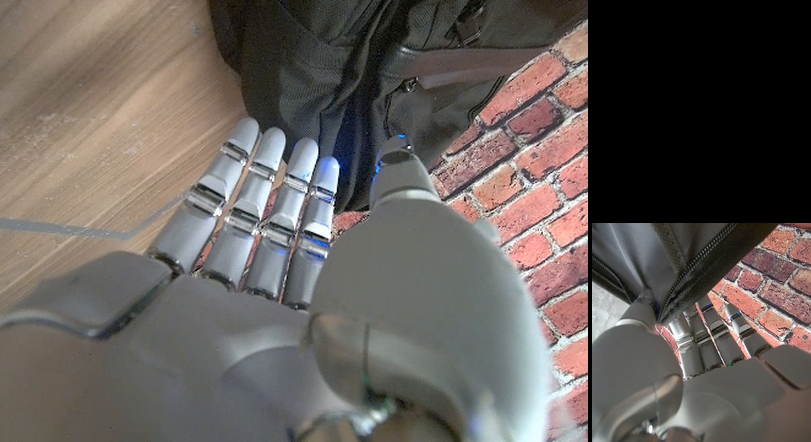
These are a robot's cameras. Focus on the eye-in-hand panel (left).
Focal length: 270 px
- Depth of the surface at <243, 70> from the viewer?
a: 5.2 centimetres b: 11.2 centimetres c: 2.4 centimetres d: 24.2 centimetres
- d
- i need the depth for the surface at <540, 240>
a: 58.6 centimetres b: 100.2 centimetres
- a
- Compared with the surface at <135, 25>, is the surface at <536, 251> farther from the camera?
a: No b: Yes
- b
